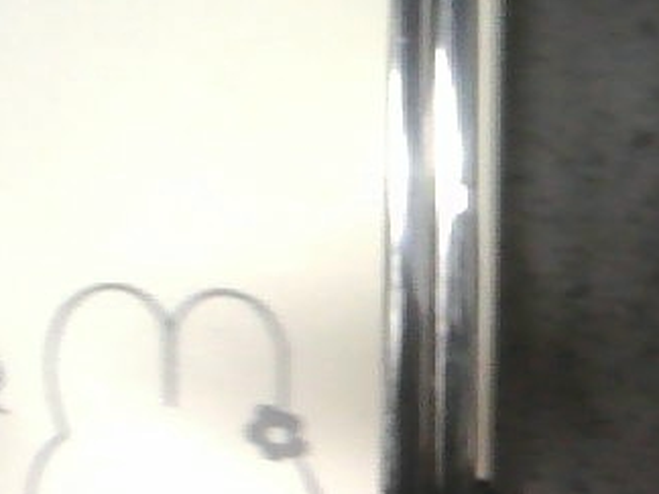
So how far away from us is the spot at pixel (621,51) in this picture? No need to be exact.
about 18 centimetres

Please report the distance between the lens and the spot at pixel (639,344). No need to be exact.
about 18 centimetres

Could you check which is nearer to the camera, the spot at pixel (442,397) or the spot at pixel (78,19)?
the spot at pixel (442,397)

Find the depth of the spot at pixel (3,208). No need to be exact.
about 20 centimetres

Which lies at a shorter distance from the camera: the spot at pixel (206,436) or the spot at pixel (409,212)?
the spot at pixel (409,212)

